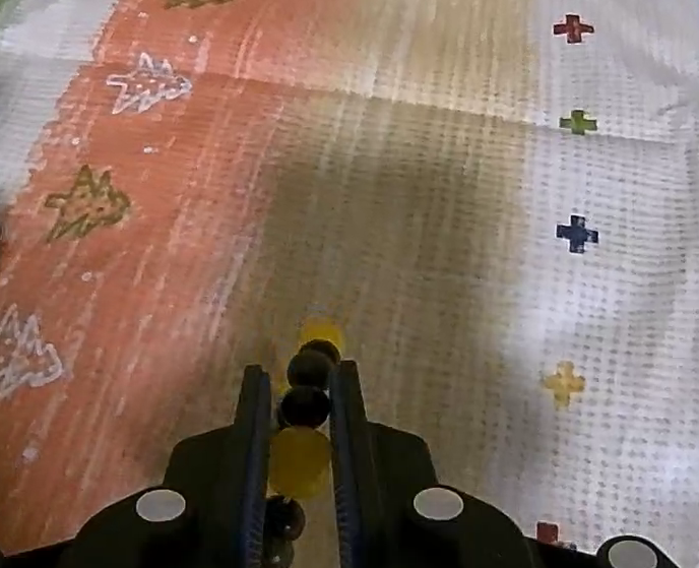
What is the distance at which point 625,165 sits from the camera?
0.780ft

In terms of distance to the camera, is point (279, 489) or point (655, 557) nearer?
point (655, 557)

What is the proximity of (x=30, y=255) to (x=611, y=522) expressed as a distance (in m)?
0.23

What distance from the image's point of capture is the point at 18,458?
18.8 centimetres

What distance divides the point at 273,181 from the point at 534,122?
113 millimetres

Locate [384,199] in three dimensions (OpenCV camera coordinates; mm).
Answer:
(13, -32, 236)

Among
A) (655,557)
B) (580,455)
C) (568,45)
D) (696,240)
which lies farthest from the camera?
(568,45)

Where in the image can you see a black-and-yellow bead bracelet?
(304, 407)

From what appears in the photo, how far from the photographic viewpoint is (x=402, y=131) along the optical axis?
0.25m

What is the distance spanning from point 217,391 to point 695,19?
30.5cm

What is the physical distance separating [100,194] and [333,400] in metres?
0.17

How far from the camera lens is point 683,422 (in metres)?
0.19

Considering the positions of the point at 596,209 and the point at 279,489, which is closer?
the point at 279,489

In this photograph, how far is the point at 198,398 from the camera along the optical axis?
0.20 meters

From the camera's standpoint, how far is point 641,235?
0.731 ft

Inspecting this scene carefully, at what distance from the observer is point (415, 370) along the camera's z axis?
0.20 meters

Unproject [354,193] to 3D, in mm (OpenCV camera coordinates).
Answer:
(2, -35, 238)

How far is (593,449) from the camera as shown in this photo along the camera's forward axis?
190 mm
